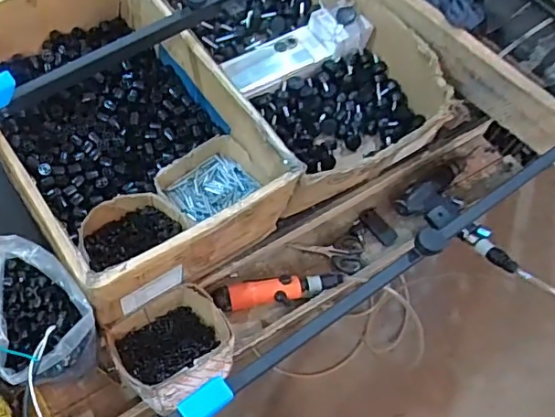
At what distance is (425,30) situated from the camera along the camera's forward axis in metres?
1.003

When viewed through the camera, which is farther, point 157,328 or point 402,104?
point 402,104

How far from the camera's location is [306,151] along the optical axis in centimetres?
96.7

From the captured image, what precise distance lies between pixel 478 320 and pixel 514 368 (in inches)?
5.88

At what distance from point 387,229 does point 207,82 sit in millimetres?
412

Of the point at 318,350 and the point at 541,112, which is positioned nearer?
the point at 541,112

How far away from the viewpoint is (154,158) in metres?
0.875

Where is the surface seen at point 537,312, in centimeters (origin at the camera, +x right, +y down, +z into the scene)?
(68.9, 28.9, 159.3)

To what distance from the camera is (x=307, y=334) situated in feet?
2.049

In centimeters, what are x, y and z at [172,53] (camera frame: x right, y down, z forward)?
(-18.4, -26.6, 90.8)

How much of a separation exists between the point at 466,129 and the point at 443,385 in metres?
0.790

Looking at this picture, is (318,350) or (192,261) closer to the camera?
(192,261)

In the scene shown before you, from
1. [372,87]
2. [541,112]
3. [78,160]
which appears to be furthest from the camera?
[372,87]

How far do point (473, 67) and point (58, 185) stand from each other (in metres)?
0.728

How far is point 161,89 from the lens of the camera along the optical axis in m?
0.926

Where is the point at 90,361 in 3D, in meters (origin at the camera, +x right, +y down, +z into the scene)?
(-0.258, 0.212, 0.687)

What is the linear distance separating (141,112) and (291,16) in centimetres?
41.4

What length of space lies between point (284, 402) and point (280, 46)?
924mm

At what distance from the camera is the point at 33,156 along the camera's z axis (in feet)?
2.701

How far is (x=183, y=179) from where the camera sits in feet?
2.862

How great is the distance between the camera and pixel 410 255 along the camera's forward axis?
26.34 inches

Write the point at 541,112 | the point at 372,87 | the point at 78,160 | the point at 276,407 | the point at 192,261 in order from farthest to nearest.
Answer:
the point at 276,407 → the point at 372,87 → the point at 541,112 → the point at 78,160 → the point at 192,261

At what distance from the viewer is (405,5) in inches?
39.32
